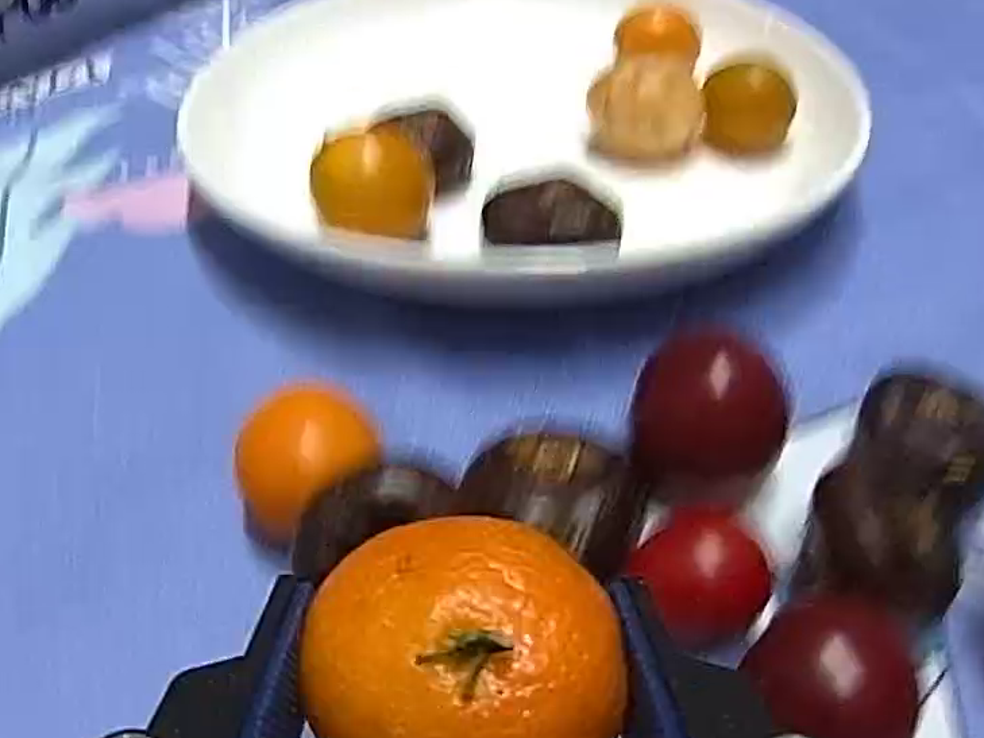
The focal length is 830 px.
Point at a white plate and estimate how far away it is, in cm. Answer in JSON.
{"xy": [496, 38], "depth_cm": 36.6}
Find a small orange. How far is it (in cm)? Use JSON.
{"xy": [308, 435], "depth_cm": 18.1}
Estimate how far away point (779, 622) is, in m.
0.141
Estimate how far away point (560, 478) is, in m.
0.177
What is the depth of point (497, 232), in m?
0.228
